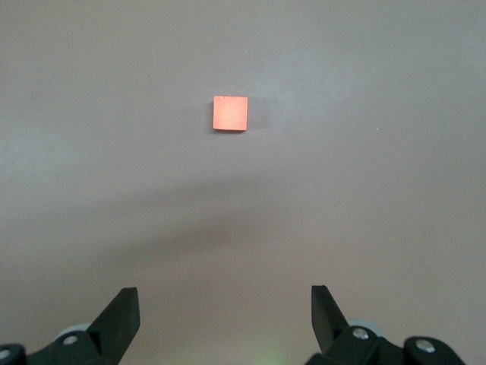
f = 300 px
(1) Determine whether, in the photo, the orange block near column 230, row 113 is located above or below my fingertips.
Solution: above
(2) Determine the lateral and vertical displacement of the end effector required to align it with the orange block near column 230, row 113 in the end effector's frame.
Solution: 1.2 centimeters to the left, 14.5 centimeters up
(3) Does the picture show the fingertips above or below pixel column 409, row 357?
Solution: above
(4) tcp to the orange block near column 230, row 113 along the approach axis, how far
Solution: 40.5 centimeters
